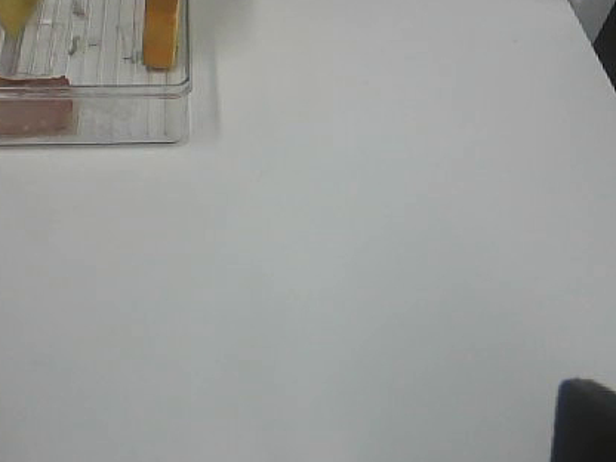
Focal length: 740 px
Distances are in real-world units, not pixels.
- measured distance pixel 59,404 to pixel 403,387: 16.6cm
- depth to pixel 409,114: 48.2cm
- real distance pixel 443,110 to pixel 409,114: 2.3cm
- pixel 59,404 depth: 34.2cm
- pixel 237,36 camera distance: 51.3cm
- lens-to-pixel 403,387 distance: 36.7cm
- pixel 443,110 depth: 48.8cm
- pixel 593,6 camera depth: 59.7cm
